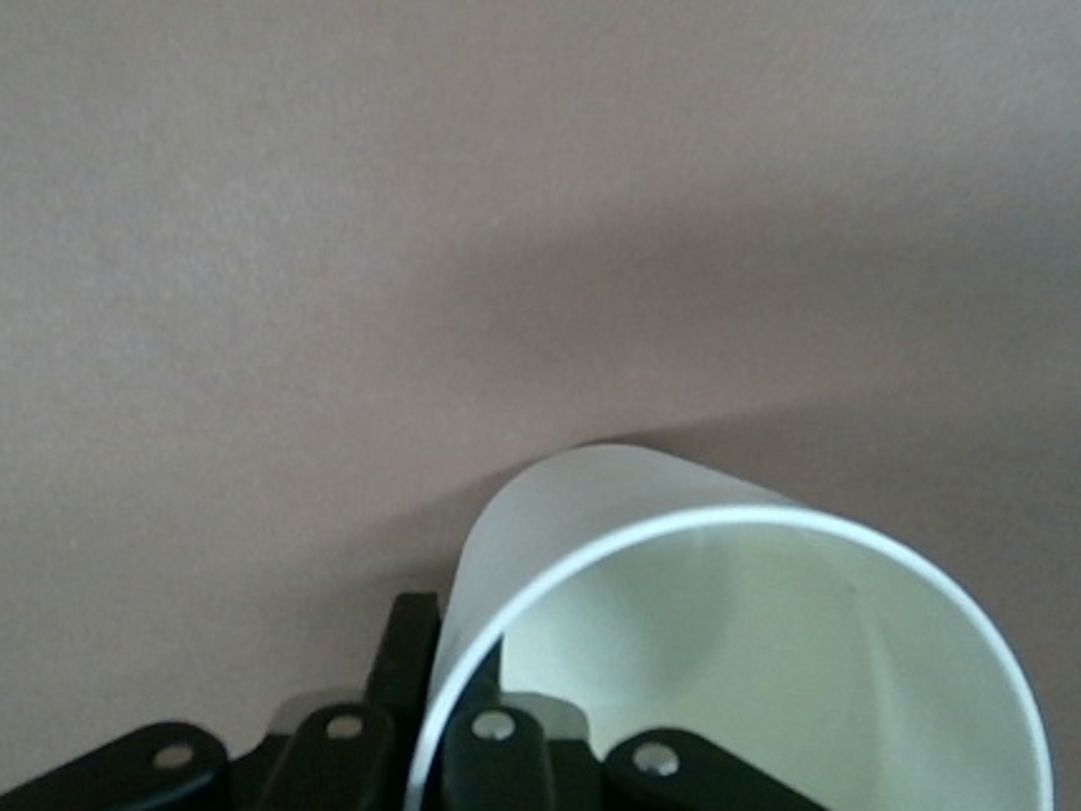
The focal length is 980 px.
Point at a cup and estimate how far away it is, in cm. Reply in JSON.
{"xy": [652, 587], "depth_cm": 19.6}
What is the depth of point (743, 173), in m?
0.189
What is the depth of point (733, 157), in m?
0.189
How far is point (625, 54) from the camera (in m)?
0.189
